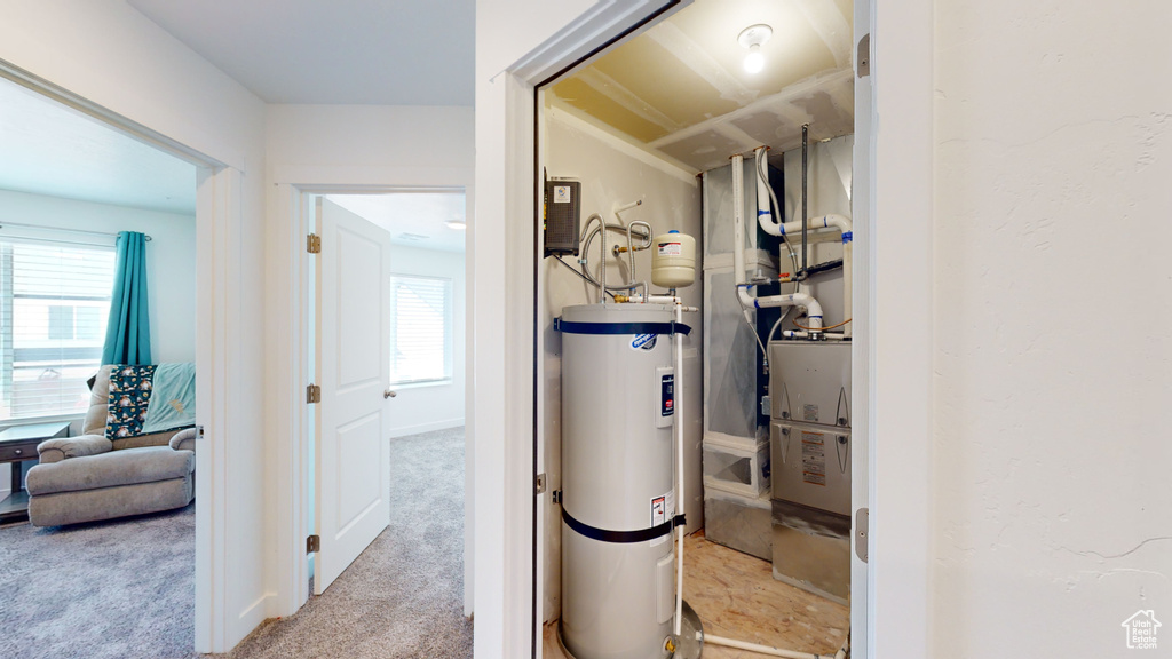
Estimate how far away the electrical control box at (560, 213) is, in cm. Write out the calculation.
Endpoints: (562, 179), (562, 255)
Actual size ≈ 26.6 cm
Size in the image = 255 - 179 = 76 px
Focal length ≈ 420 px
Distance from the camera = focal length * actual size / size in the image = 420 * 26.6 / 76 = 147.0 cm
